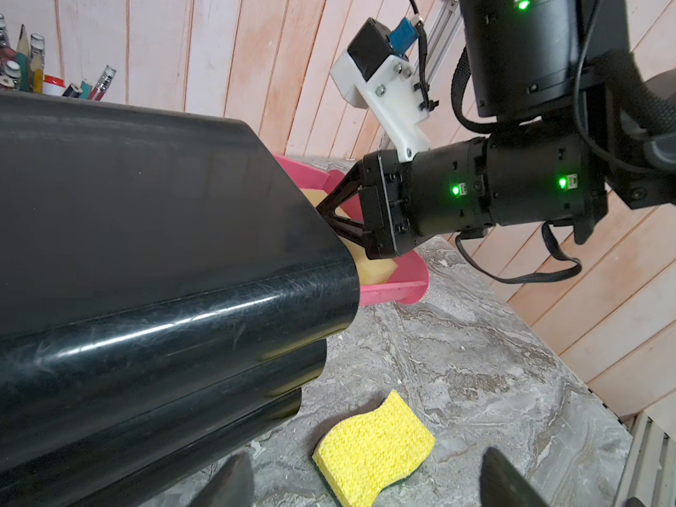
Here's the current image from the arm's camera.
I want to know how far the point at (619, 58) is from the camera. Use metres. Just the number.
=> 0.149
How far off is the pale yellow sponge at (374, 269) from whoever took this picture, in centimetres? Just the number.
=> 29.4
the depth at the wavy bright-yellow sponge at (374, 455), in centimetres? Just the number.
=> 30.1
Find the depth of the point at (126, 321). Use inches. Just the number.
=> 5.5
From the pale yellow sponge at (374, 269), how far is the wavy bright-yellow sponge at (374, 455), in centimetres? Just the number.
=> 15.5
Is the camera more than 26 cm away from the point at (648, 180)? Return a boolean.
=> False
